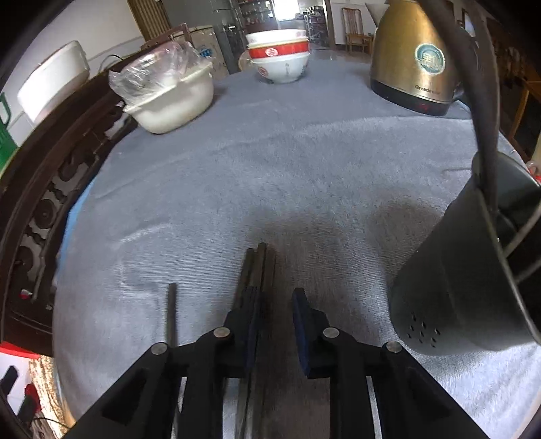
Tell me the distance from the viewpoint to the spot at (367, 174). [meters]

0.172 m.

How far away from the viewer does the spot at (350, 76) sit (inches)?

12.2 in.

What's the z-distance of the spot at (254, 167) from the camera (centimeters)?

20.0 cm.

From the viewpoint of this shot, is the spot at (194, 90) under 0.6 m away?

Yes.

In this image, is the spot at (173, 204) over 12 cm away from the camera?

Yes.

